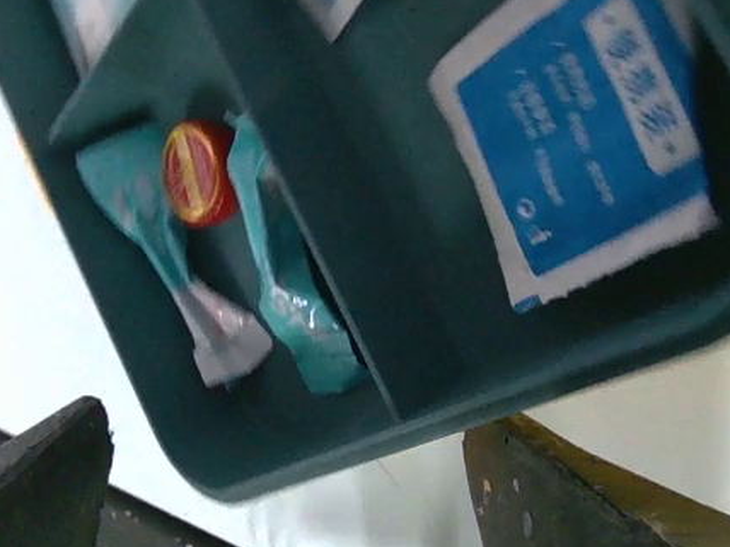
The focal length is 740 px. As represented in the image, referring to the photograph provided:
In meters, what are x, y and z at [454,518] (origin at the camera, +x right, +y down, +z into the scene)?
(0.036, 0.100, 0.298)

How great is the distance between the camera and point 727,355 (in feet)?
0.734

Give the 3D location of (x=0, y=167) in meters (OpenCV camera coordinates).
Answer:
(-0.247, -0.072, 0.480)

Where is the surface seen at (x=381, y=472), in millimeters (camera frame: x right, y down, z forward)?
(7, 87, 318)

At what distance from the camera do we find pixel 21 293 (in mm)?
502

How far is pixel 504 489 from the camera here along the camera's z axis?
0.124 meters

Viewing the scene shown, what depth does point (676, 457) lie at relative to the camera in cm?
23.7

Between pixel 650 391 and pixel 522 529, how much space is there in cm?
14.1

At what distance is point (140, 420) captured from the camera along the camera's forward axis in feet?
1.429

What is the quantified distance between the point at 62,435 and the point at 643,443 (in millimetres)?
193

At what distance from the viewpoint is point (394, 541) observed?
32.2 cm

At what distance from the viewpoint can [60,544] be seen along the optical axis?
0.109 metres

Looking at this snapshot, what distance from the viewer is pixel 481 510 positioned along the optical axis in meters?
0.138

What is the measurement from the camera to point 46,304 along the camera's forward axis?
0.480 meters
